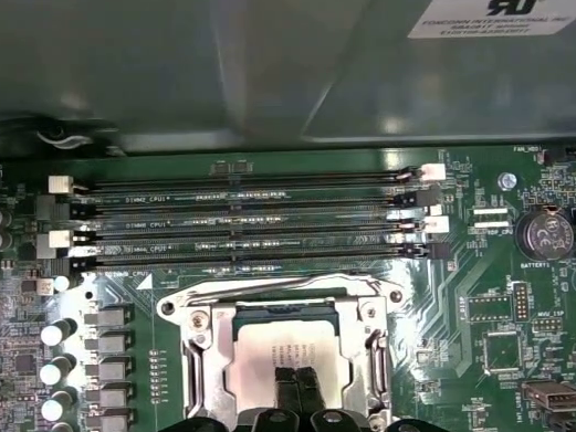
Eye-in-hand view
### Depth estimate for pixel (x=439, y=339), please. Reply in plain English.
Maybe 18.7 centimetres.

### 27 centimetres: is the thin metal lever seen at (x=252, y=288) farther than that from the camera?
nope

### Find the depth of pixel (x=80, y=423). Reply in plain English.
About 17.0 centimetres.

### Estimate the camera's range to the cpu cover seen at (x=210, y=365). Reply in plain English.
I'd say 17.1 centimetres.

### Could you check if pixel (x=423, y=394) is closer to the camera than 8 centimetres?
nope

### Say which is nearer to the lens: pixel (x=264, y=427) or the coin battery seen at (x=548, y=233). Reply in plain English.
Pixel (x=264, y=427) is closest.

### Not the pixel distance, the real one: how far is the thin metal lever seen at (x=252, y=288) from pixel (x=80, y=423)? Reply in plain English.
approx 8.8 centimetres

